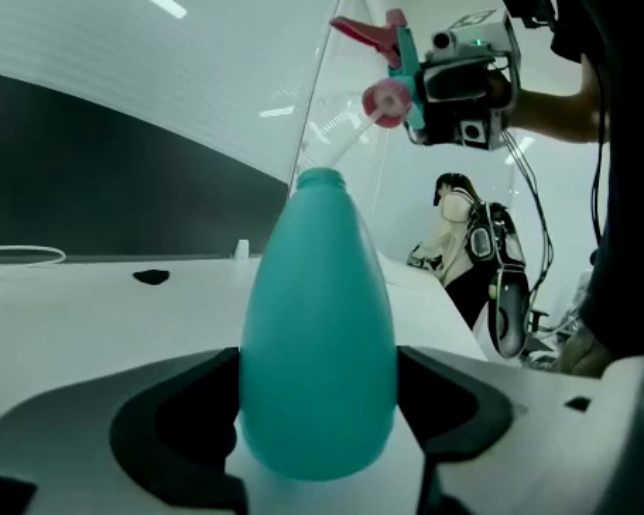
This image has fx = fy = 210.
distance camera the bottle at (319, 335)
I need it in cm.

6.6 centimeters.

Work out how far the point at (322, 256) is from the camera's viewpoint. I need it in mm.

76 millimeters.

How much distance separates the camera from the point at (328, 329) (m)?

0.067 meters.

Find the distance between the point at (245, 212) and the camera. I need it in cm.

54.7 centimeters.

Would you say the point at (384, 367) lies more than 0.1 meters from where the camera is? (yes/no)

No.

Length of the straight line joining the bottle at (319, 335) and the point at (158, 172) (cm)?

42.9 centimeters.

